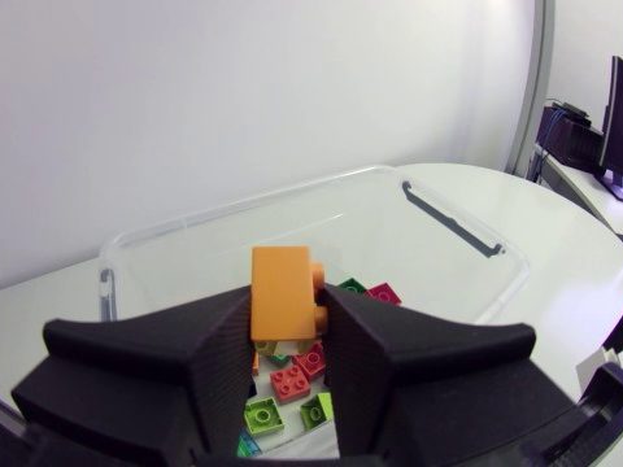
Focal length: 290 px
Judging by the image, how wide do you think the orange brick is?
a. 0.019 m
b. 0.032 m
a
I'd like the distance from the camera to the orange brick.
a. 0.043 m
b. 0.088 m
b
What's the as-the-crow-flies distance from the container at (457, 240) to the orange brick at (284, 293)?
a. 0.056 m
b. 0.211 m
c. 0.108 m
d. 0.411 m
b
